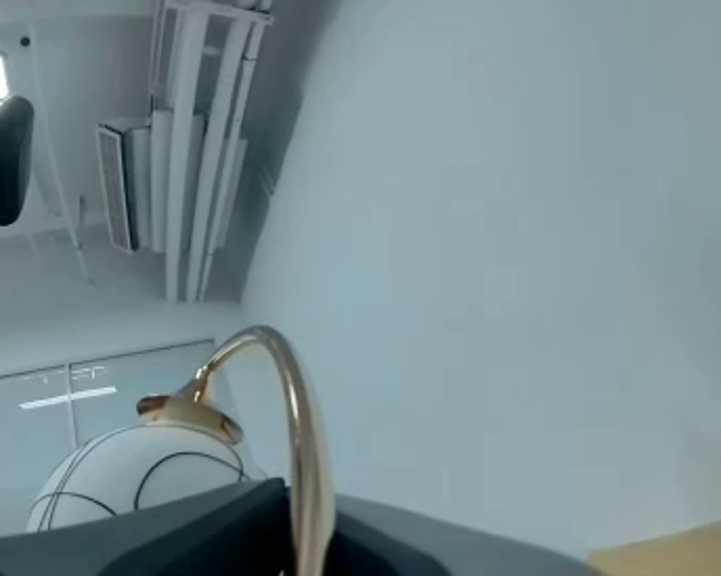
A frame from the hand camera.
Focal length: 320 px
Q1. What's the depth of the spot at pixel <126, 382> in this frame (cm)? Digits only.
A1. 178.7

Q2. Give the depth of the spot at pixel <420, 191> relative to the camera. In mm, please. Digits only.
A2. 1050

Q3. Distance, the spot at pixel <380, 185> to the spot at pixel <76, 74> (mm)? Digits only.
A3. 1893

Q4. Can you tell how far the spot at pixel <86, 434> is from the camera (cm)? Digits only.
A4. 143.7

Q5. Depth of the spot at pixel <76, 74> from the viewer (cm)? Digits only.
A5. 122.4

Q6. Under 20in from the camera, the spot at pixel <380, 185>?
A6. No.

